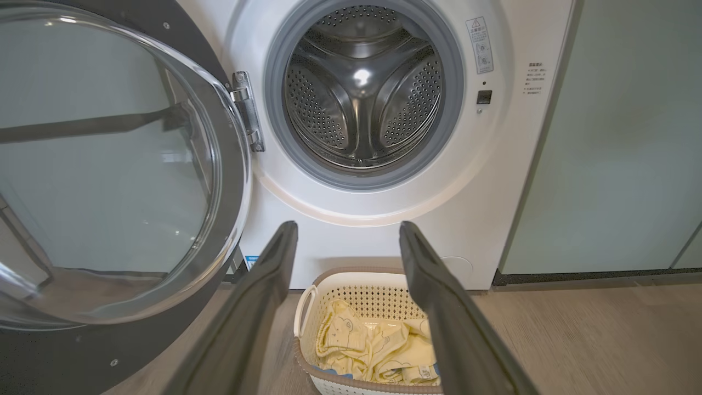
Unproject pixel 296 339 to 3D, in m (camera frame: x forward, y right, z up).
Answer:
(0.448, -0.090, -0.247)

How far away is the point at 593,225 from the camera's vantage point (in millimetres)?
544

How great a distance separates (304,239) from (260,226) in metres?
0.102

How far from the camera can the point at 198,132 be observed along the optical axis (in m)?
0.357

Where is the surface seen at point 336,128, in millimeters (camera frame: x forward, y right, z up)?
(493, -27, 114)

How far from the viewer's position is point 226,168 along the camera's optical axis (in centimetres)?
37.4

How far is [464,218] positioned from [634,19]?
15.72 inches

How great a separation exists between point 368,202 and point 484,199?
0.743 ft

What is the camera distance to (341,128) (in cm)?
49.2

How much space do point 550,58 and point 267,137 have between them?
47.7 centimetres

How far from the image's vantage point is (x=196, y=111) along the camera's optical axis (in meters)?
0.339

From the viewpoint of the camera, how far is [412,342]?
501 millimetres

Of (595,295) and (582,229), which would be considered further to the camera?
(595,295)

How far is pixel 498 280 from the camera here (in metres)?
0.662

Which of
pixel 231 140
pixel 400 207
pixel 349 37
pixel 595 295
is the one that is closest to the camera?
pixel 231 140

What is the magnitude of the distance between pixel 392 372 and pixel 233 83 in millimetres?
578

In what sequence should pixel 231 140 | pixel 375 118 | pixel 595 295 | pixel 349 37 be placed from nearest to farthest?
pixel 231 140, pixel 349 37, pixel 375 118, pixel 595 295

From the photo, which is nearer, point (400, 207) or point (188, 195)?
point (188, 195)

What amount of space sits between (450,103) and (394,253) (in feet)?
1.099

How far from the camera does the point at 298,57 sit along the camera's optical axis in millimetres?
429

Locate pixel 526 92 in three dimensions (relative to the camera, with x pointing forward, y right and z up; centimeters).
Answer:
(41.8, 27.5, 15.6)

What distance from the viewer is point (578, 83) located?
1.333 feet

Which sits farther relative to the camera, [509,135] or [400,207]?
[400,207]
